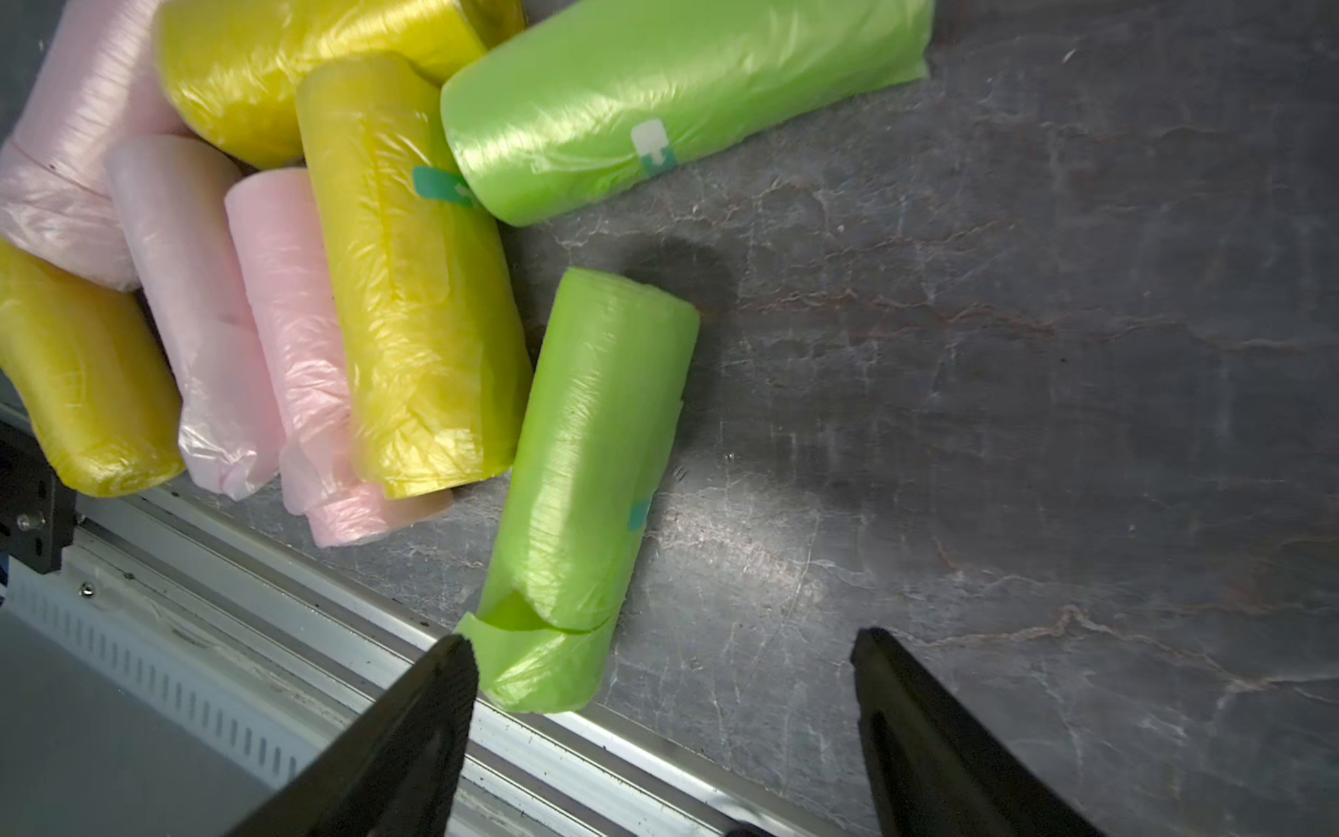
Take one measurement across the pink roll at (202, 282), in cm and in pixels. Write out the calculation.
True size ≈ 14.0 cm
Edges: (163, 136), (257, 488)
Size in the image = √((257 - 163)² + (488 - 136)²) = 364 px
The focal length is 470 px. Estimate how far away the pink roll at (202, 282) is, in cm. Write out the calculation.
Distance = focal length × true size / size in the image = 470 × 14.0 / 364 = 18.1 cm
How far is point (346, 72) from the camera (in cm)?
15.1
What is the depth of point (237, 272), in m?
0.195
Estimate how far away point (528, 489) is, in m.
0.156
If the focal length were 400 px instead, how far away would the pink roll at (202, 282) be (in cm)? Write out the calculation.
Distance = focal length × true size / size in the image = 400 × 14.0 / 364 = 15.4 cm
